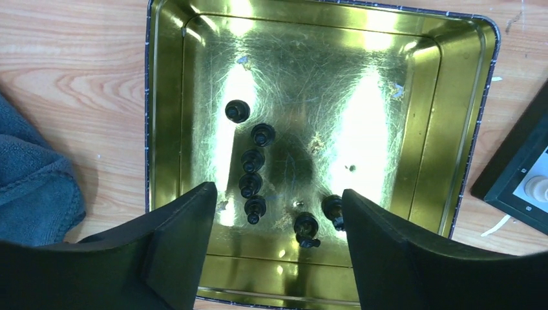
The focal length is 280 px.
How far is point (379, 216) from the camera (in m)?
0.100
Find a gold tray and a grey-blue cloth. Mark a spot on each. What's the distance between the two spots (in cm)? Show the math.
Gold tray: at (362, 77), depth ≈ 18.3 cm
Grey-blue cloth: at (42, 211), depth ≈ 18.9 cm
Difference in the image plane ≈ 23.4 cm
Depth difference = 18.9 − 18.3 = 0.6 cm
Total distance = √(difference in the image plane² + depth difference²) = √(23.4² + 0.6²) = 23.4 cm
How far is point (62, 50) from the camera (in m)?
0.185
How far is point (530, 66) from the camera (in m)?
0.185
